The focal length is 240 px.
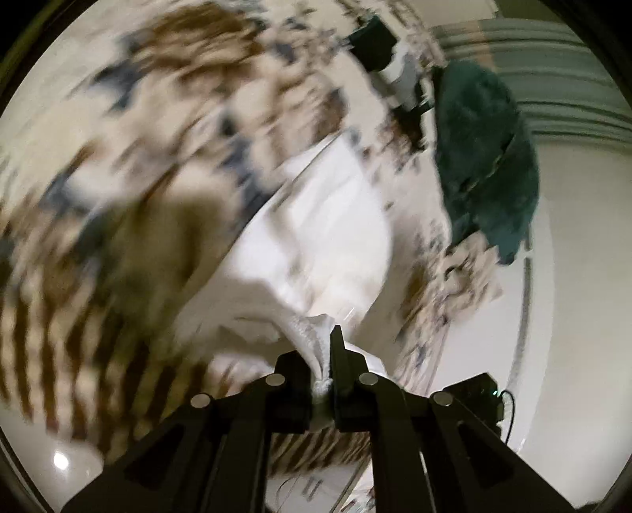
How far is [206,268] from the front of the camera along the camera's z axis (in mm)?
175

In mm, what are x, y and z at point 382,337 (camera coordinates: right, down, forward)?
(111, 118, 394)

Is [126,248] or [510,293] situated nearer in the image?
[126,248]

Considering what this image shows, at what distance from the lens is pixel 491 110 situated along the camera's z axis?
0.54 metres

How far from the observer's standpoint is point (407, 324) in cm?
47.7

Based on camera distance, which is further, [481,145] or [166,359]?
[481,145]

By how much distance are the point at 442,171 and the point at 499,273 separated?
1.762ft

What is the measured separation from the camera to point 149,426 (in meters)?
0.13

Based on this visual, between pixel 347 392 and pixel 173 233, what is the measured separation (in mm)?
155

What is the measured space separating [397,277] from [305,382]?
0.36 metres

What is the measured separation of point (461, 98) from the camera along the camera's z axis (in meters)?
0.52

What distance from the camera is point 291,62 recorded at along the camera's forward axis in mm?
209

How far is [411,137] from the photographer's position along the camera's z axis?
43.5cm

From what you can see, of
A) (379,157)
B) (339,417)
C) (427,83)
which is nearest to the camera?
(339,417)

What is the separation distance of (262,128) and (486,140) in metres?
0.78

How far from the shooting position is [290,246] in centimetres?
25.2

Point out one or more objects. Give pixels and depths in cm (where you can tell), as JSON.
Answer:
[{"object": "dark green cloth", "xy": [486, 157], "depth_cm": 59.8}, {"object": "floral cover", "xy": [177, 98], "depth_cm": 13.4}, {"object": "white garment", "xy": [316, 236]}, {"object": "brown striped blanket", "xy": [59, 336]}, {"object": "crumpled pale cloth", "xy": [469, 264], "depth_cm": 66.5}]

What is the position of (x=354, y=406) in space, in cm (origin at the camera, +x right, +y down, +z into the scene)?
(1.3, 4.9, 7.6)
